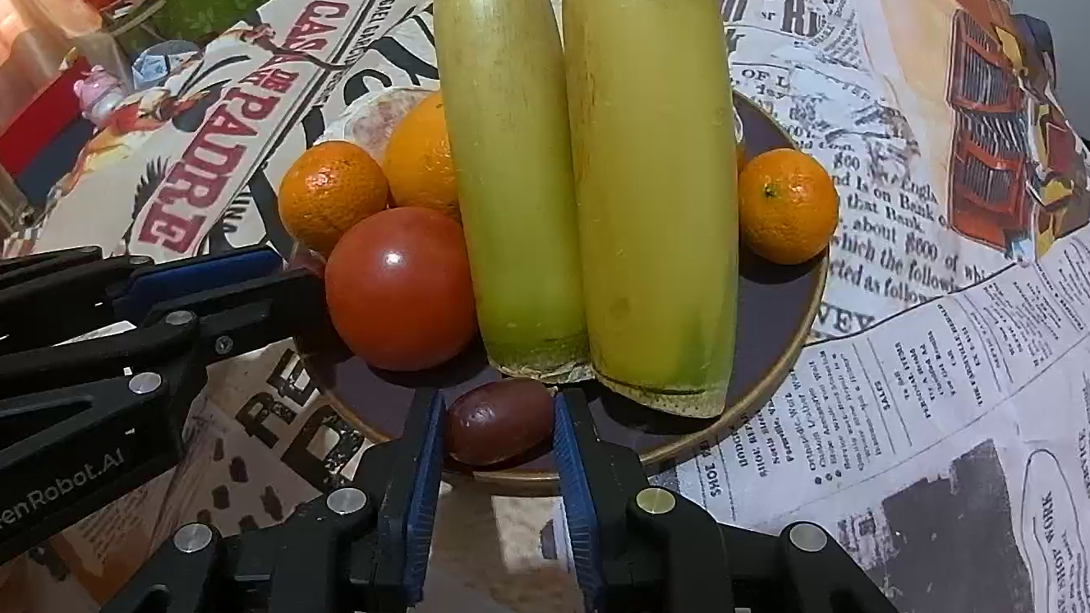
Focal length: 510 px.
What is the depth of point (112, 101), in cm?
66.4
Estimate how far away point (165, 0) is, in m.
0.980
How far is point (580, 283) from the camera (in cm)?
12.1
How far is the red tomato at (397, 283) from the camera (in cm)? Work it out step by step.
Real span ≈ 4.5 cm
Edges: (387, 210), (410, 370)
Span in the image = √((410 - 387)² + (370 - 210)²) = 162 px
Depth = focal length × real span / span in the image = 510 × 4.5 / 162 = 14.2 cm
